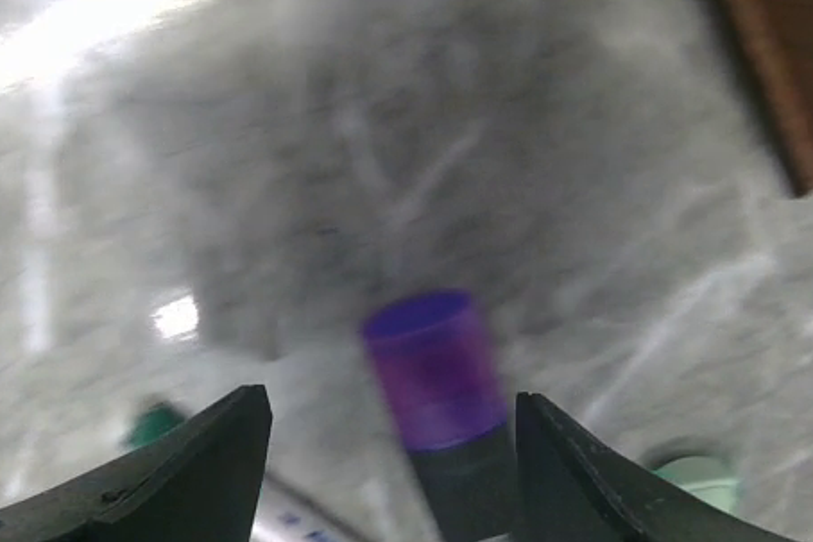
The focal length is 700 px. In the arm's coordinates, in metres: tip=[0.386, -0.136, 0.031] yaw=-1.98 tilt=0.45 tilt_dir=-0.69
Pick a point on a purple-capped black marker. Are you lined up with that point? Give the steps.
Purple-capped black marker: pixel (448, 426)
Spot straight below the gripper: (388, 391)
Gap right in the image ≈ 0.013 m
Gap up in the image ≈ -0.007 m
Image right, in the arm's axes = (cos(yaw), sin(yaw)) = (cos(-1.98), sin(-1.98)) = (-0.398, -0.917)
Image up, in the arm's axes = (-sin(yaw), cos(yaw)) = (0.917, -0.398)
Move = gap right × image right + gap up × image up = 0.013 × (-0.398, -0.917) + (-0.007) × (0.917, -0.398) = (-0.012, -0.009) m
Goal = tip + move = (0.386, -0.136) + (-0.012, -0.009) = (0.374, -0.145) m
Length of the move = √((-0.012)² + (-0.009)²) = 0.015 m
Lined up (within 0.02 m)? 0.015 < 0.02, so yes
